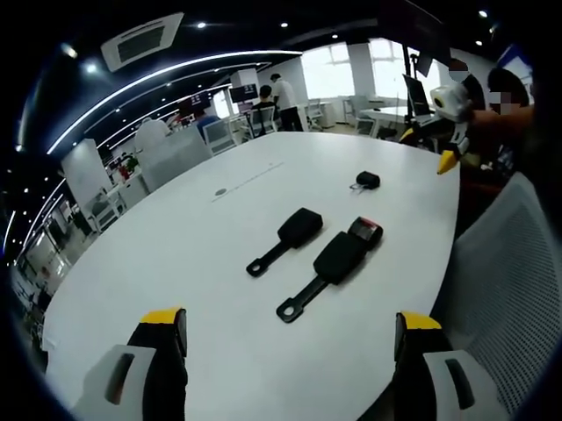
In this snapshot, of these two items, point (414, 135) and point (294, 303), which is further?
point (414, 135)

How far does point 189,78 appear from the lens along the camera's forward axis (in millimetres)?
3717

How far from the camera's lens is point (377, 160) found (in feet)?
1.698

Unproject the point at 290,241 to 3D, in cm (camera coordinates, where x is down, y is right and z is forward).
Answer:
(2.9, 0.2, 30.5)

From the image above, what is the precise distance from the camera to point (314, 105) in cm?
369.8

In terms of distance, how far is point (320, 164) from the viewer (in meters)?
0.560

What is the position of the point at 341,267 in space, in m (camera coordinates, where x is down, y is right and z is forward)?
(0.058, 0.069, 0.238)

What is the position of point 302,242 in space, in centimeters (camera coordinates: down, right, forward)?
(3.2, 2.2, 31.4)

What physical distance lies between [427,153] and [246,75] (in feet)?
18.965

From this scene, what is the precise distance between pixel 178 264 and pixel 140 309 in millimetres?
134

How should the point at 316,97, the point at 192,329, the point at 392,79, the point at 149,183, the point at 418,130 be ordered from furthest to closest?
the point at 316,97 → the point at 392,79 → the point at 149,183 → the point at 418,130 → the point at 192,329

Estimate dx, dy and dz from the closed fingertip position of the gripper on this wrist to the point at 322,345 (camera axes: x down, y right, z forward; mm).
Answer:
(85, 36, 69)

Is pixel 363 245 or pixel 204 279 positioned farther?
pixel 204 279

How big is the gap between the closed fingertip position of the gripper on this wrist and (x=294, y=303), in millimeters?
125

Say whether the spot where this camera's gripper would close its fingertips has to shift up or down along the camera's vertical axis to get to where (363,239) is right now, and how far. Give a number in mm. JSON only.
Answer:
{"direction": "up", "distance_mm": 35}

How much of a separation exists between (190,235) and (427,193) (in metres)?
0.577

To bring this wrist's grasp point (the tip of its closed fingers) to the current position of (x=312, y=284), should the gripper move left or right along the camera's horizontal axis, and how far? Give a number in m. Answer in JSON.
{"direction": "right", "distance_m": 0.028}

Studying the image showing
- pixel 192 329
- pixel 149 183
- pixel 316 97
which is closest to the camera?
pixel 192 329

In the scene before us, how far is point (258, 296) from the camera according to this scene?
25.6cm

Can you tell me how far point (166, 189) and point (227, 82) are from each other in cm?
649.8

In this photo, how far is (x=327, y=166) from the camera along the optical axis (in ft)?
1.780

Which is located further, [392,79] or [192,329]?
[392,79]

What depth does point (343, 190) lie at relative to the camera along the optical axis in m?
0.420

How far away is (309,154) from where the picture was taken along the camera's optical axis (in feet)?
2.115

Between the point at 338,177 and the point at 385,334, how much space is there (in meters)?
0.393

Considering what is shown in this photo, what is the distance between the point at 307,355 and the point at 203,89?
24.836ft

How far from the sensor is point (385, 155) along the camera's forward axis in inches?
21.50
